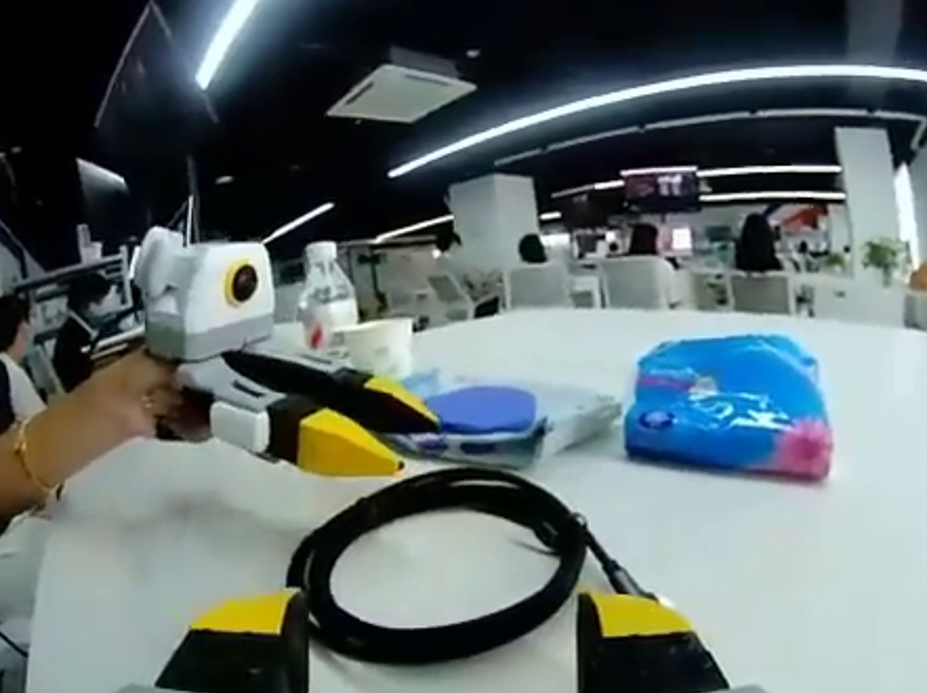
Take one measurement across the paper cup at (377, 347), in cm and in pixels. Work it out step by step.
Physical span ≈ 7.9 cm
Edges: (333, 347), (410, 347)
Span in pixels = 410 − 333 = 77 px
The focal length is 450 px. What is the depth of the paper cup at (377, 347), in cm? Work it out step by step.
Distance from the camera = focal length × physical span / span in pixels = 450 × 7.9 / 77 = 46.2 cm
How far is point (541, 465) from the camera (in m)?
0.275
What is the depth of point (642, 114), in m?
3.695
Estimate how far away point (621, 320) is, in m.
0.881
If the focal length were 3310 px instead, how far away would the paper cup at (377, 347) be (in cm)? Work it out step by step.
Distance from the camera = focal length × physical span / span in pixels = 3310 × 7.9 / 77 = 339.6 cm
